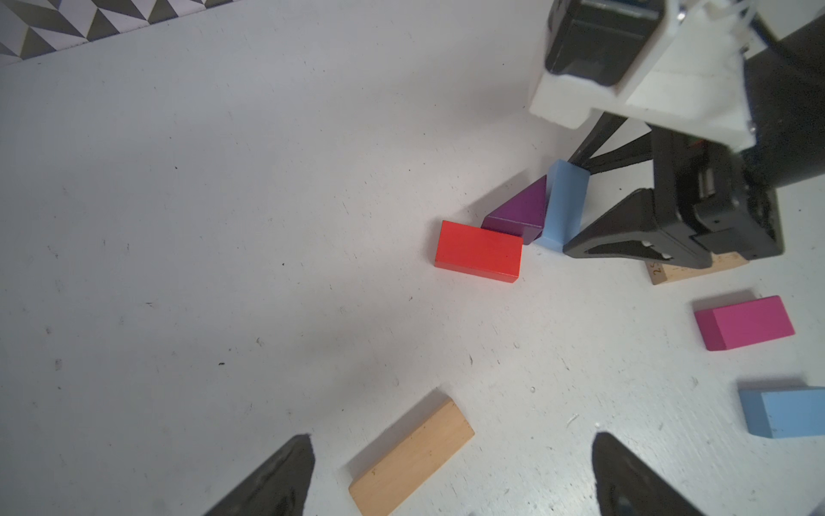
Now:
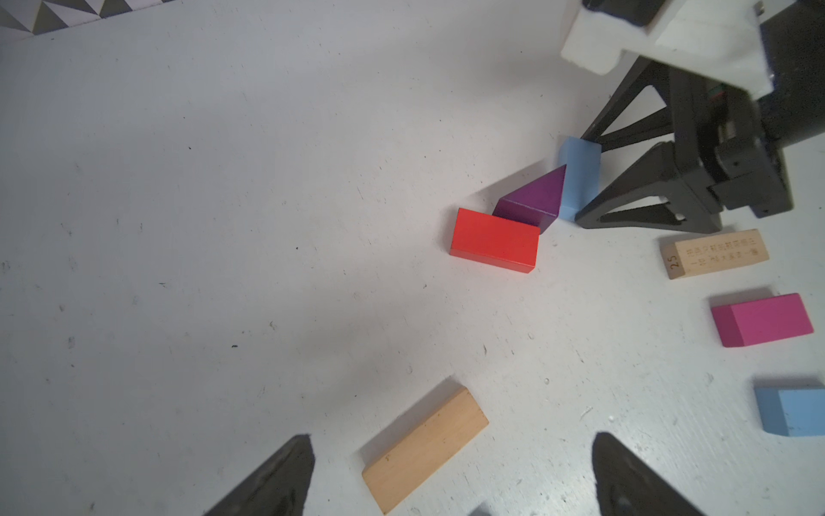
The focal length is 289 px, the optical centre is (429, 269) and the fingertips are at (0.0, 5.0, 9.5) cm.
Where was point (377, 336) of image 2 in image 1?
[363, 349]
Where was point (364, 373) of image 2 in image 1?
[350, 387]
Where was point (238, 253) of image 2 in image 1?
[225, 270]
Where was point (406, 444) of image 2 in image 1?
[392, 457]
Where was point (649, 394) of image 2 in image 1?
[634, 400]
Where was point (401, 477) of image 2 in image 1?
[388, 490]
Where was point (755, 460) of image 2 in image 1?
[741, 462]
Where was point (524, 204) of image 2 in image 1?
[509, 220]
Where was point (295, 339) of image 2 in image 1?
[282, 354]
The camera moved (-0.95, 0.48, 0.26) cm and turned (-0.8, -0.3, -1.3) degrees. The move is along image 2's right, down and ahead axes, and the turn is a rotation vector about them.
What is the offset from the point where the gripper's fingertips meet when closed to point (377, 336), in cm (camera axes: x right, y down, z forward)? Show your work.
Same point in image 1: (363, 349)
Lens distortion: small
Without the rotation = (363, 349) rotated by (0.8, 0.3, 1.3) degrees = (363, 343)
Shift in x = 363 − 377 = -14 px
Pixels from centre = 363 − 429 = -66 px
Depth = (focal length × move right − pixels from centre × move ahead) ÷ shift = (289 × (-0.95) − (-66) × 0.26) ÷ (-14) = (-274.55 − (-17.16)) ÷ (-14) = -257.39 ÷ (-14) = 18.4 cm
Right of the camera ≈ -3.3 cm
Down from the camera ≈ 4.0 cm
From the fingertips = (right, down, depth) − fingertips = (-3.3, 4.0, 18.4) − (0.0, 5.0, 9.5) = (-3.3, -1.0, 8.9) cm
Would closing now pinch that exact spot? no
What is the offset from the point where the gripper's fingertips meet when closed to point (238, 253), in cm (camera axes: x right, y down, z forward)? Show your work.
Same point in image 1: (225, 270)
Lens distortion: small
Without the rotation = (225, 270) rotated by (0.8, 0.3, 1.3) degrees = (227, 261)
Shift in x = 227 − 238 = -11 px
Pixels from centre = 227 − 429 = -202 px
Depth = (focal length × move right − pixels from centre × move ahead) ÷ shift = (289 × (-0.95) − (-202) × 0.26) ÷ (-11) = (-274.55 − (-52.52)) ÷ (-11) = -222.03 ÷ (-11) = 20.2 cm
Right of the camera = (x − centre x) × depth ÷ focal length = (238 − 429) × 20.2 ÷ 289 = -13.4 cm
Down from the camera = (y − centre y) × depth ÷ focal length = (253 − 269) × 20.2 ÷ 289 = -1.1 cm
From the fingertips = (right, down, depth) − fingertips = (-13.4, -1.1, 20.2) − (0.0, 5.0, 9.5) = (-13.4, -6.1, 10.7) cm
Would closing now pinch that exact spot? no
